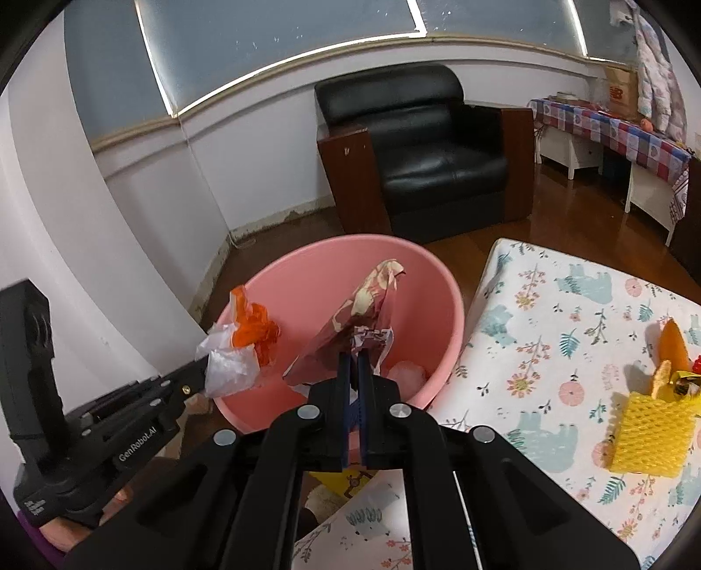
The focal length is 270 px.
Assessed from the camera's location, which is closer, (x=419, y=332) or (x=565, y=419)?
(x=565, y=419)

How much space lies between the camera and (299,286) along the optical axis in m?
0.310

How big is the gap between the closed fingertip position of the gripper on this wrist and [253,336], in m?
0.068

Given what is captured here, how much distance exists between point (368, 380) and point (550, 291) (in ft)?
0.684

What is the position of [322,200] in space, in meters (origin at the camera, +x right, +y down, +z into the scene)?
(-0.189, -0.582, 1.690)

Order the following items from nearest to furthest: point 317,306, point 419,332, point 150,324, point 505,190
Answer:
point 419,332, point 317,306, point 150,324, point 505,190

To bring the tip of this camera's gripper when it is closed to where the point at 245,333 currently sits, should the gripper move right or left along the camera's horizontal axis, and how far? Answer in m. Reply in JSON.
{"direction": "left", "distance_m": 0.066}

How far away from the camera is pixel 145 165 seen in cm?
91.0

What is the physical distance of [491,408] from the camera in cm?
15.4

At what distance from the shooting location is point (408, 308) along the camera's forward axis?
0.969 feet

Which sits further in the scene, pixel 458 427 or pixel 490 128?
pixel 490 128

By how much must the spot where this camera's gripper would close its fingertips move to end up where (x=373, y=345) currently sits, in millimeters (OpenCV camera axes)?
(8, -12, -10)

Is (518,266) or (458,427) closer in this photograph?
(458,427)

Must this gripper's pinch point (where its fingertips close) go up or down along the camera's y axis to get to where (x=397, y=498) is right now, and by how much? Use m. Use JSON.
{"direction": "down", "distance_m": 0.086}

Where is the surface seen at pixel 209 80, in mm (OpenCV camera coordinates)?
(-836, -1230, 1058)

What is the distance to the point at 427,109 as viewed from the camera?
44.74 inches

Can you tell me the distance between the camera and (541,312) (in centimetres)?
19.2

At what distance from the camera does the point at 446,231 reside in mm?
1066

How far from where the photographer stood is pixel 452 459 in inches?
2.58

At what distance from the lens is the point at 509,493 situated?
0.136ft

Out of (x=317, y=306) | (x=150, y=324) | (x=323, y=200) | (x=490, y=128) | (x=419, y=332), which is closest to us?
(x=419, y=332)

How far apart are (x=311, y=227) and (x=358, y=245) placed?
132.2 cm

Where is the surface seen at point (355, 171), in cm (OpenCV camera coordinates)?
(1.5, -41.0, 87.3)

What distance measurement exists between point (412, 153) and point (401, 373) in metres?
1.029

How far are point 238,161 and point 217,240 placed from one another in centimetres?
51.9

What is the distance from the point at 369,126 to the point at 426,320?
3.958 feet

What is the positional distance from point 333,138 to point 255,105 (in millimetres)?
878
